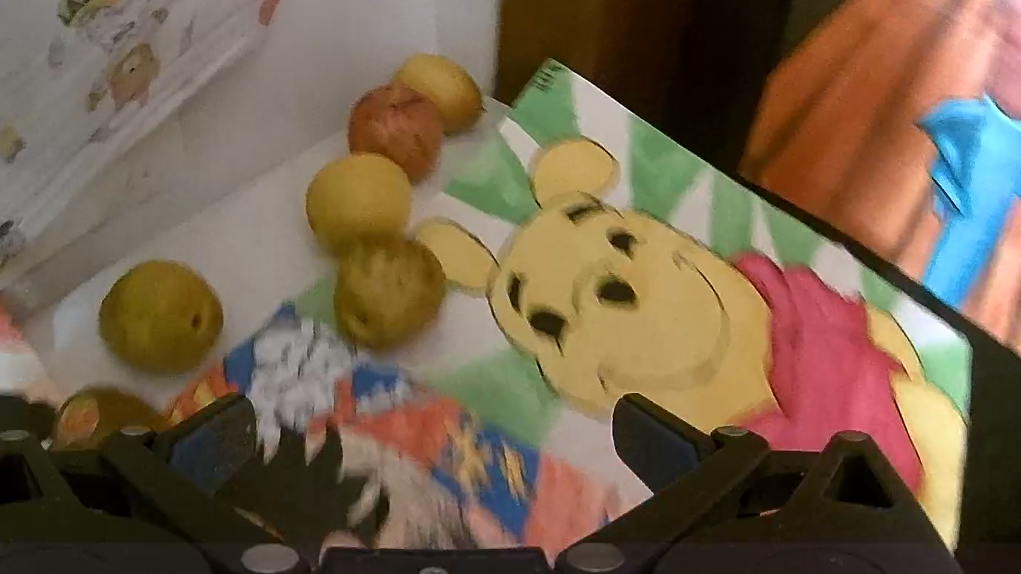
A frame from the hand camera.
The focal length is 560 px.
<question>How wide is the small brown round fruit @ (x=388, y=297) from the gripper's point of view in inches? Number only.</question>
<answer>1.9</answer>
